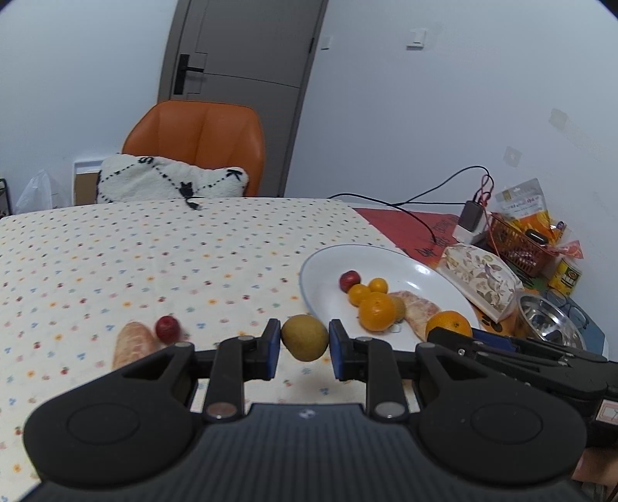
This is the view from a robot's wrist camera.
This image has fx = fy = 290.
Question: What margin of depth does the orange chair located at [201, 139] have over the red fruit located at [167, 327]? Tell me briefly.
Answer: Estimated 623 mm.

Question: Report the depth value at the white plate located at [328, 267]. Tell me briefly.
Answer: I'd say 327 mm.

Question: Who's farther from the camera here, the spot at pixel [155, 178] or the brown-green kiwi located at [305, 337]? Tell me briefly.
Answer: The more distant is the spot at pixel [155, 178].

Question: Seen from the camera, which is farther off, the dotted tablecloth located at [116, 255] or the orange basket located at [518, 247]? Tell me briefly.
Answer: The orange basket is farther.

